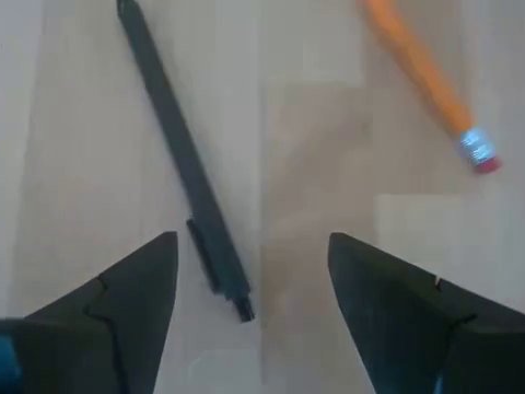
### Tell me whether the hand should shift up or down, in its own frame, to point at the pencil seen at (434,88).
Up

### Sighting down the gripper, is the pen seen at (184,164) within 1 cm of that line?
No

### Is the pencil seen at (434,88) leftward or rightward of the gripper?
Right

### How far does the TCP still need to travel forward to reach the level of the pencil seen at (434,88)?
3 in

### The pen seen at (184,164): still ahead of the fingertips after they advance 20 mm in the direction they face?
Yes

